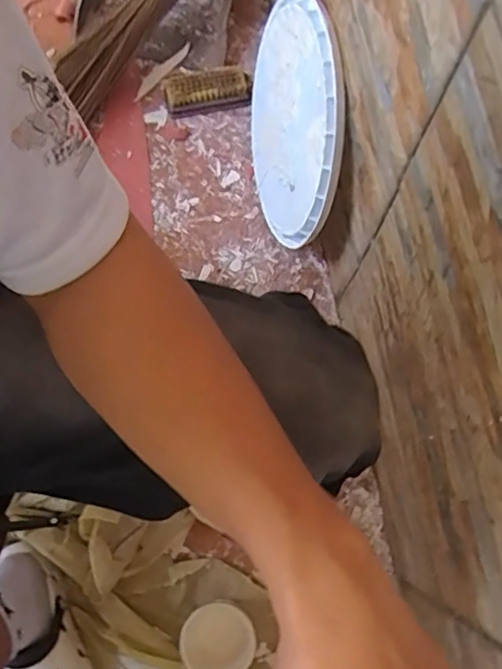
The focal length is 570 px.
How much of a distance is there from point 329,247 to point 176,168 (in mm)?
291

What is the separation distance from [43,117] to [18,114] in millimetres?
11

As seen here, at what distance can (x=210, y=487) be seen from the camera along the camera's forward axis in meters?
0.262

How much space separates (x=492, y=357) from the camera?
38.5cm

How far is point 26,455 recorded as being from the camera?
0.394m

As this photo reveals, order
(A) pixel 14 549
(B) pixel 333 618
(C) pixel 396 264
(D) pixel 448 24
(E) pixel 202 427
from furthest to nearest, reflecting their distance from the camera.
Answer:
(A) pixel 14 549 > (C) pixel 396 264 > (D) pixel 448 24 > (E) pixel 202 427 > (B) pixel 333 618

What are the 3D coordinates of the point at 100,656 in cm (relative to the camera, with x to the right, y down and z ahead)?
(-20.6, 44.1, 75.8)

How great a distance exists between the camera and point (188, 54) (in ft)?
3.234

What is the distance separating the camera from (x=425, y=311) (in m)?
0.508

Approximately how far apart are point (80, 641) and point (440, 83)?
78.7cm

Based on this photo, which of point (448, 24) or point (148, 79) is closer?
point (448, 24)

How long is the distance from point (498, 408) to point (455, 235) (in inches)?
5.02

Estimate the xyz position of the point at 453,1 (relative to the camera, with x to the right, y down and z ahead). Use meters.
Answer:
(0.125, -0.205, 0.365)

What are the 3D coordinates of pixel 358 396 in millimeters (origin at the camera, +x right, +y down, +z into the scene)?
(64, 37, 334)

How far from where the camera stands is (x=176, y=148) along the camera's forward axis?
957 mm

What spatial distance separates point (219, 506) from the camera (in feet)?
0.855

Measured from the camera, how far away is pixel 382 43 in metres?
0.501

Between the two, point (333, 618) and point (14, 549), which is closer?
point (333, 618)

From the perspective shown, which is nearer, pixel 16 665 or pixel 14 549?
pixel 16 665

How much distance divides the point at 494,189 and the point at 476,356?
0.400 feet

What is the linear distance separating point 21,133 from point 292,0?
59.8cm

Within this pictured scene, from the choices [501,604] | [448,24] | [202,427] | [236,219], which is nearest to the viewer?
[202,427]

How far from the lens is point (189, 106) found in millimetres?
949
